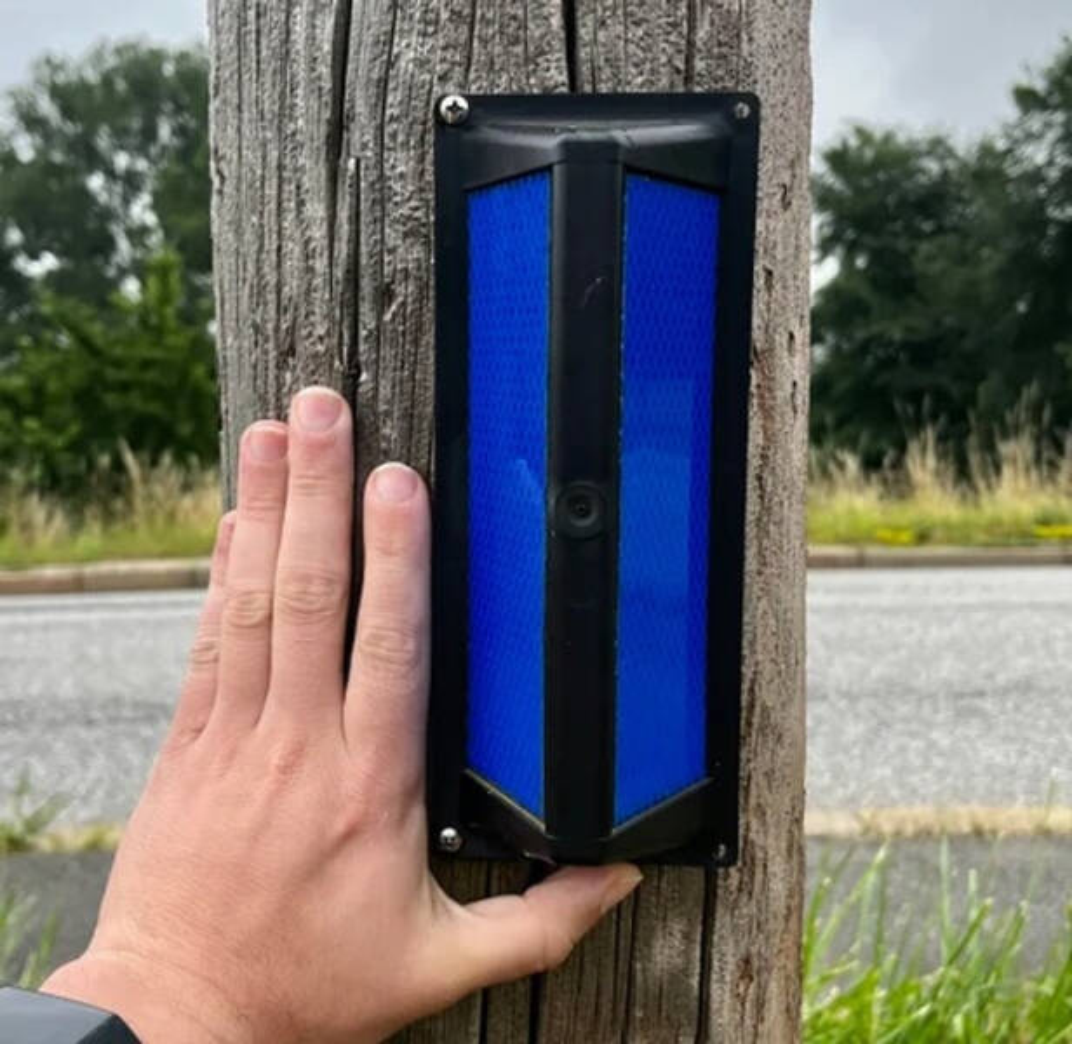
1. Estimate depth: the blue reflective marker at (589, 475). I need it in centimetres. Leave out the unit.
69.0
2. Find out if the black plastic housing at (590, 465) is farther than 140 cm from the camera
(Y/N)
N
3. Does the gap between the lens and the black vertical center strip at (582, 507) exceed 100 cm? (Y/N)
N
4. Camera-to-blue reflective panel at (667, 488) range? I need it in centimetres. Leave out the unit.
71.7
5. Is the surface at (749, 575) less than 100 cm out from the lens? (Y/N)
Y
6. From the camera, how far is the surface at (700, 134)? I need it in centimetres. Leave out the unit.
71.7
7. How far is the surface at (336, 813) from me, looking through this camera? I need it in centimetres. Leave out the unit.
72.5
